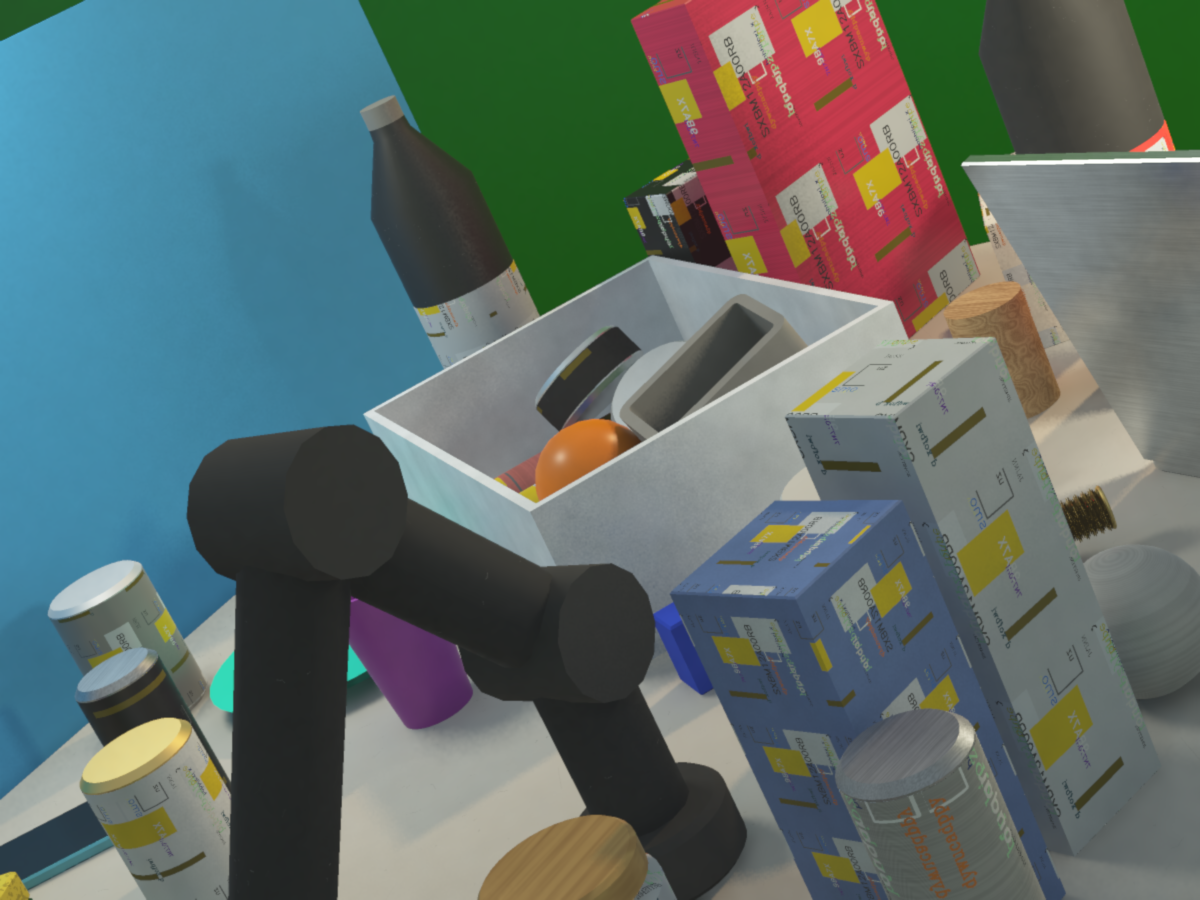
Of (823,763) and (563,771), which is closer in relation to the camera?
(823,763)

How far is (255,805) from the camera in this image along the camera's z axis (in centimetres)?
84.6

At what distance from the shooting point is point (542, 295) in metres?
3.863

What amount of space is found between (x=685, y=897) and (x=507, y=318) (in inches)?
28.06

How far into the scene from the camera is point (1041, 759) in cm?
82.5

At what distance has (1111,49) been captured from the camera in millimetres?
1141

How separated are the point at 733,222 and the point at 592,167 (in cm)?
231.4

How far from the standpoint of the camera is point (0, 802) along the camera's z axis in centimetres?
143.0

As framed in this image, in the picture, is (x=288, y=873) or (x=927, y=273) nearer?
(x=288, y=873)

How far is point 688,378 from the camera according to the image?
4.171ft

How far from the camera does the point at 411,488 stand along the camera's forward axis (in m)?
1.469

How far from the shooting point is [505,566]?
0.876 metres

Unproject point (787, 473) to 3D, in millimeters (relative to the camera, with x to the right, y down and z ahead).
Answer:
(113, 14, 1199)

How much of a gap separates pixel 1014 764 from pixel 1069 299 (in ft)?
1.066

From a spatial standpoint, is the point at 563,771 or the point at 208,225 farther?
the point at 208,225

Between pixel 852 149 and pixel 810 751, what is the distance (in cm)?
78.5

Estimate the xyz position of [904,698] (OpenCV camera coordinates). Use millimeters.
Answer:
(116, 95, 757)
